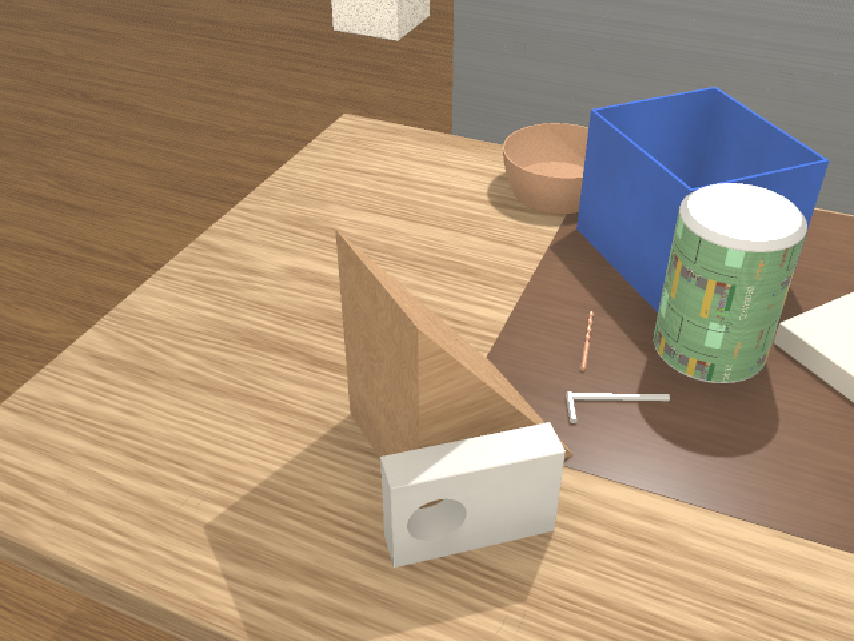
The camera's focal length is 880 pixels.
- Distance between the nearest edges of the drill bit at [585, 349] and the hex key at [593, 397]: 1 inch
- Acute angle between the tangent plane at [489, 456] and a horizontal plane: 0 degrees
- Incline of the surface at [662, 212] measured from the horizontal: 90 degrees
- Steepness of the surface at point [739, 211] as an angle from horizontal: 0 degrees
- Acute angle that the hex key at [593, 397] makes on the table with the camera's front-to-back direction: 89 degrees
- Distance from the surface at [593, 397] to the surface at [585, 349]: 2 inches
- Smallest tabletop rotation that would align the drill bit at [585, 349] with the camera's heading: 14 degrees
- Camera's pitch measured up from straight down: 51 degrees
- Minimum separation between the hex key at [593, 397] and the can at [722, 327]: 1 inch
